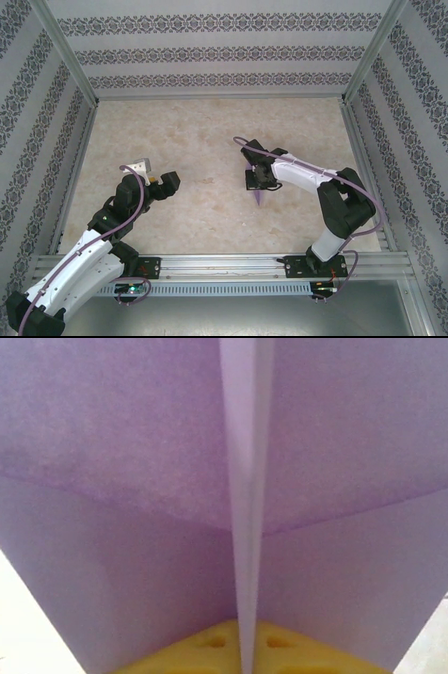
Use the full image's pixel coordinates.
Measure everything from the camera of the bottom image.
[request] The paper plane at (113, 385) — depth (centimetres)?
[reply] 7.9 cm
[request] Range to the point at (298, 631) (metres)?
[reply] 0.092 m
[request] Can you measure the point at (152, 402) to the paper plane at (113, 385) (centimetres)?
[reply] 0.8 cm
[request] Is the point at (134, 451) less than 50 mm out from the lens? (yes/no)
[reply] no
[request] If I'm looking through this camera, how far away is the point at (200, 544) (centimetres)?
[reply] 8.2 cm
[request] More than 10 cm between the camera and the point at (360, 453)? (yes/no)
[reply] no
